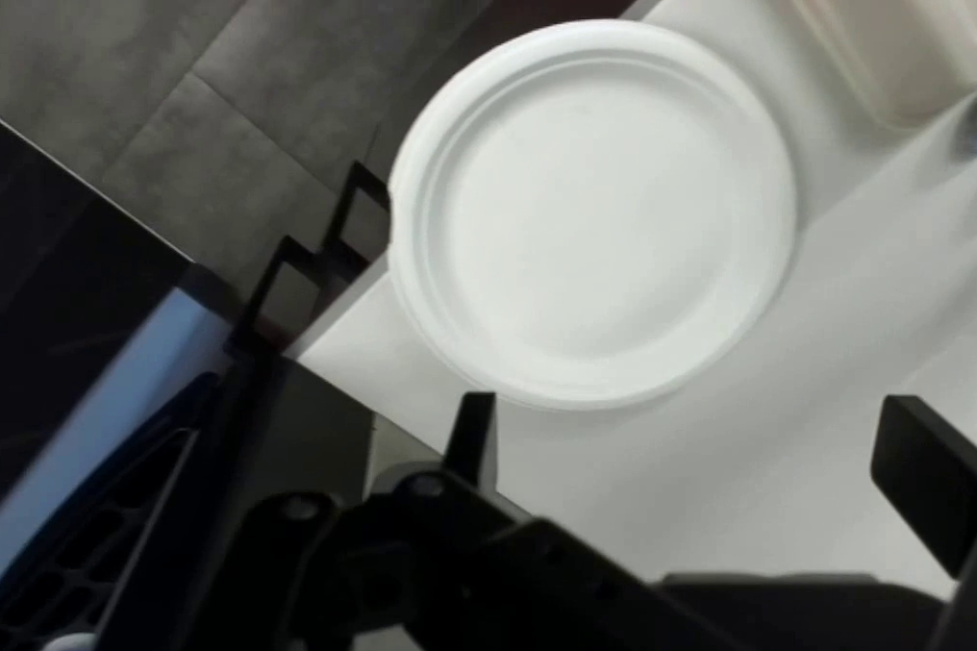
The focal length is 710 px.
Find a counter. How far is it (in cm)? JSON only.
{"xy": [873, 338], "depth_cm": 46.2}
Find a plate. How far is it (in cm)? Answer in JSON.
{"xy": [594, 217], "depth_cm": 38.7}
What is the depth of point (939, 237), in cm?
43.0
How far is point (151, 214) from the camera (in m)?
1.18
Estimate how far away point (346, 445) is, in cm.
38.8
